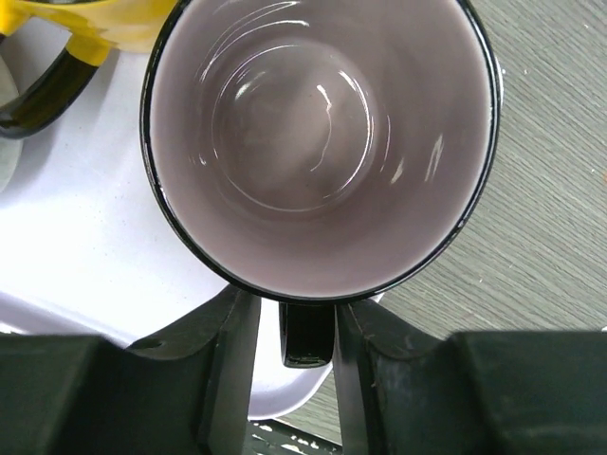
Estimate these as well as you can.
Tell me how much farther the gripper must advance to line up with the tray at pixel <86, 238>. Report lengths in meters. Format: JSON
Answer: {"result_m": 0.027}
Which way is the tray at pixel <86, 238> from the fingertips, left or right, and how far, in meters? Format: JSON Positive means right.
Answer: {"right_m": -0.098}
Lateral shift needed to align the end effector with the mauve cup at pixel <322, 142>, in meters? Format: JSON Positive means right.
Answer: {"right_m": 0.013}
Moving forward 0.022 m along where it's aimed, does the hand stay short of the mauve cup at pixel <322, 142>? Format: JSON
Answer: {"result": true}
